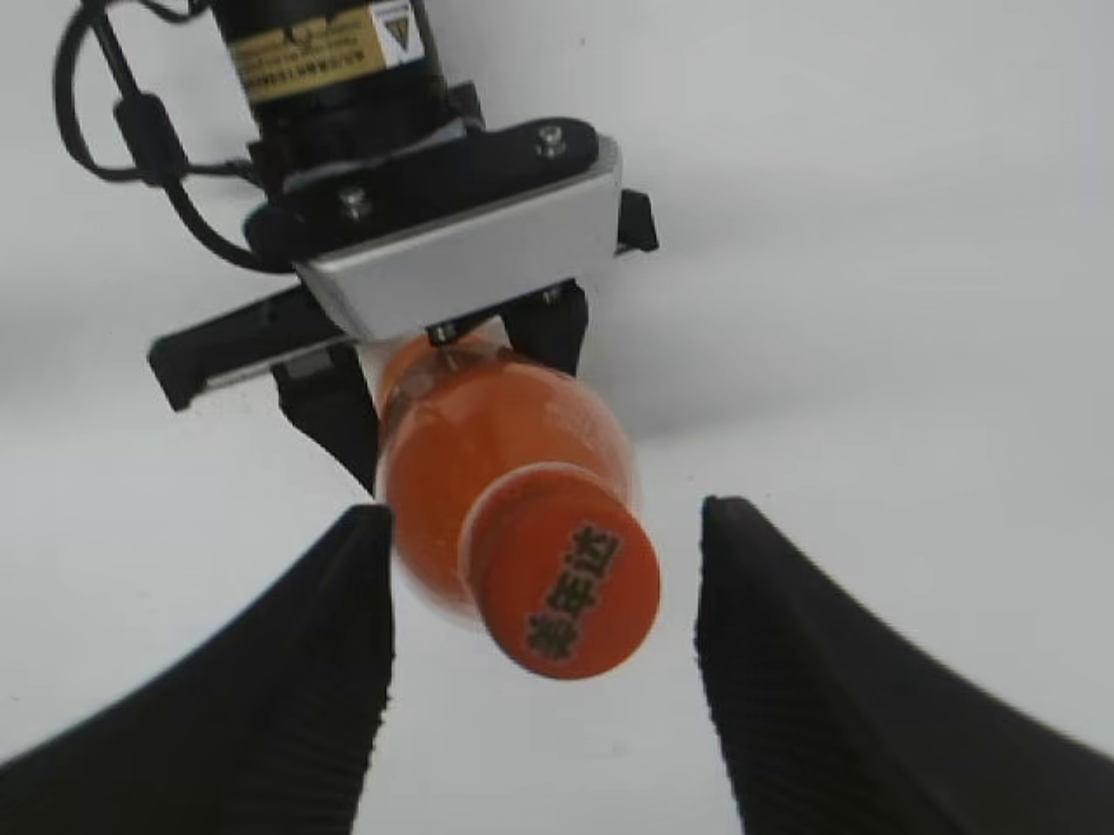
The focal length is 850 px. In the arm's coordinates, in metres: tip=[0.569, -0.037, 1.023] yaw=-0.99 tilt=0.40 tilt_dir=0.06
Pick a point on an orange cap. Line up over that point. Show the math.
Orange cap: pixel (563, 574)
Spot straight below the gripper: (553, 563)
Gap right in the picture ≈ 0.002 m
Gap up in the picture ≈ -0.001 m
Picture right, in the arm's axes = (cos(yaw), sin(yaw)) = (cos(-0.99), sin(-0.99)) = (0.549, -0.836)
Picture up, in the arm's axes = (-sin(yaw), cos(yaw)) = (0.836, 0.549)
Move = gap right · picture right + gap up · picture up = 0.002 · (0.549, -0.836) + (-0.001) · (0.836, 0.549) = (0.000, -0.002) m
New position = tip + move = (0.569, -0.037) + (0.000, -0.002) = (0.569, -0.039) m
Distance to move = √(0.000² + (-0.002)²) = 0.002 m
Lined up before moving (within 0.02 m)? 0.002 < 0.02, so yes
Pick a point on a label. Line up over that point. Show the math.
Label: pixel (361, 42)
Spot straight below the gripper: (553, 563)
Gap right in the picture ≈ -0.023 m
Gap up in the picture ≈ 0.101 m
Picture right, in the arm's axes = (cos(yaw), sin(yaw)) = (cos(-0.99), sin(-0.99)) = (0.549, -0.836)
Picture up, in the arm's axes = (-sin(yaw), cos(yaw)) = (0.836, 0.549)
Move = gap right · picture right + gap up · picture up = -0.023 · (0.549, -0.836) + 0.101 · (0.836, 0.549) = (0.072, 0.075) m
New position = tip + move = (0.569, -0.037) + (0.072, 0.075) = (0.641, 0.038) m
Distance to move = √(0.072² + 0.075²) = 0.104 m
Lined up before moving (within 0.02 m)? 0.104 ≥ 0.02, so no
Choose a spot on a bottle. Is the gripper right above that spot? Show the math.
Bottle: pixel (489, 421)
Spot straight below the gripper: (553, 563)
Gap right in the picture ≈ -0.002 m
Gap up in the picture ≈ 0.015 m
Picture right, in the arm's axes = (cos(yaw), sin(yaw)) = (cos(-0.99), sin(-0.99)) = (0.549, -0.836)
Picture up, in the arm's axes = (-sin(yaw), cos(yaw)) = (0.836, 0.549)
Move = gap right · picture right + gap up · picture up = -0.002 · (0.549, -0.836) + 0.015 · (0.836, 0.549) = (0.011, 0.010) m
New position = tip + move = (0.569, -0.037) + (0.011, 0.010) = (0.580, -0.027) m
Distance to move = √(0.011² + 0.010²) = 0.015 m
Lined up (within 0.02 m)? 0.015 < 0.02, so yes
